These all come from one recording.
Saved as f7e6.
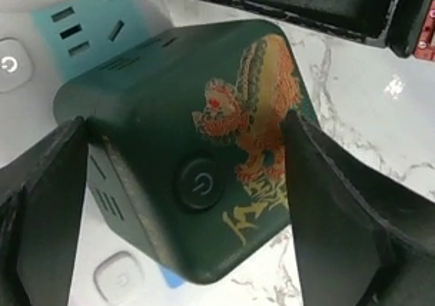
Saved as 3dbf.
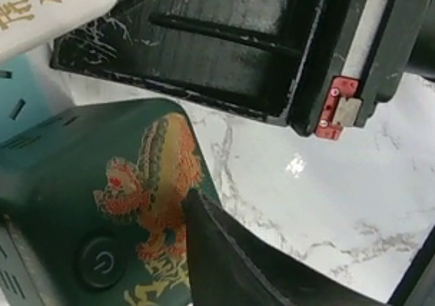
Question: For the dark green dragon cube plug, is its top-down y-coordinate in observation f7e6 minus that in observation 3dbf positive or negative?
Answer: negative

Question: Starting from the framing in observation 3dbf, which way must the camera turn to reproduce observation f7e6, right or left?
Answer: left

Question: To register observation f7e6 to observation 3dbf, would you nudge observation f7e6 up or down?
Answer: down

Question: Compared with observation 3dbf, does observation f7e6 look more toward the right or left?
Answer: left

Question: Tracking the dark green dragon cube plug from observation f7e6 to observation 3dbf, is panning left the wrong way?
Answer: no

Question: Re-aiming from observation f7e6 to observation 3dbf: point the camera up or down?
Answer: up

